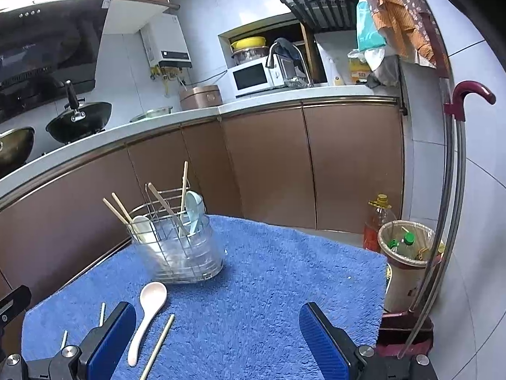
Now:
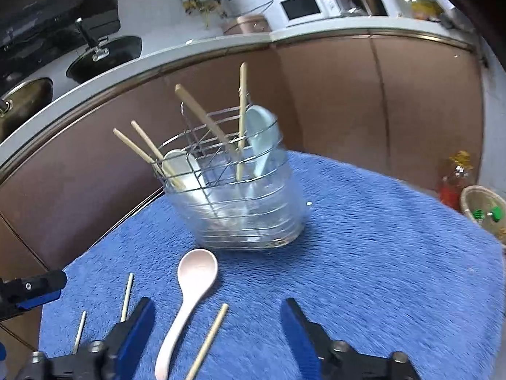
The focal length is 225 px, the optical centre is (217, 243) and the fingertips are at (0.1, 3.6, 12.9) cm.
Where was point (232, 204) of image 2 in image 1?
[175, 251]
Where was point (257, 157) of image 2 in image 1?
[191, 222]
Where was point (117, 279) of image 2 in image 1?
[91, 308]
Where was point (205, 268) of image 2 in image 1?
[159, 293]
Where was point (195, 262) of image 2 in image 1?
[152, 289]
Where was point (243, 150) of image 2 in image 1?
[183, 218]
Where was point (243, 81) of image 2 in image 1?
[187, 172]
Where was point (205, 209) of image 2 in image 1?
[159, 255]
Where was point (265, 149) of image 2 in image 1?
[195, 217]
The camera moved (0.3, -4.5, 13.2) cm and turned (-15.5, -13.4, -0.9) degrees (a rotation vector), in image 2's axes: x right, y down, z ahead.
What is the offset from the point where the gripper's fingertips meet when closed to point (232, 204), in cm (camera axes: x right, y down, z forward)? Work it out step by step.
Same point in image 1: (175, 251)
Lens distortion: too large to triangulate
Estimated depth ≈ 21.6 cm
Right of the camera = (x - centre x) × depth / focal length = (232 - 217) × 21.6 / 225 = 1.4 cm
Down from the camera = (y - centre y) × depth / focal length = (204 - 243) × 21.6 / 225 = -3.7 cm
Offset = (right, down, depth) - fingertips = (1.4, -3.7, 21.6) - (0.1, 3.6, 12.9) = (1.3, -7.3, 8.7) cm
Would closing now pinch that exact spot? no
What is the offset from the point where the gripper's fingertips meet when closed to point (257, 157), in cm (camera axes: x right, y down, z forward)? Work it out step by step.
Same point in image 1: (191, 222)
Lens distortion: too large to triangulate
Estimated depth ≈ 18.5 cm
Right of the camera ≈ 3.5 cm
Down from the camera ≈ -7.5 cm
Offset = (right, down, depth) - fingertips = (3.5, -7.5, 18.5) - (0.1, 3.6, 12.9) = (3.4, -11.1, 5.6) cm
Would closing now pinch that exact spot? no
